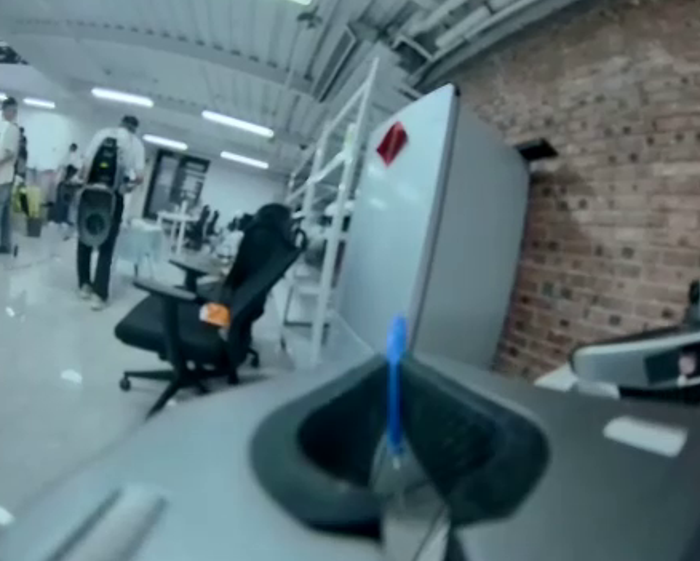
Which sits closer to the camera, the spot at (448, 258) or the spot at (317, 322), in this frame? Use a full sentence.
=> The spot at (448, 258) and the spot at (317, 322) differ in depth, and the closer of them is the spot at (448, 258).
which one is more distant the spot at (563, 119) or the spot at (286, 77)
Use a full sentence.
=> Of the spot at (563, 119) and the spot at (286, 77), the more remote from the camera is the spot at (286, 77).
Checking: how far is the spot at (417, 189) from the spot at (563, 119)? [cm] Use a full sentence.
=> Between the spot at (417, 189) and the spot at (563, 119), the distance is 83 cm.
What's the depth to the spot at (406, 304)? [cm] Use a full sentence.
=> The scene depth at the spot at (406, 304) is 64 cm.
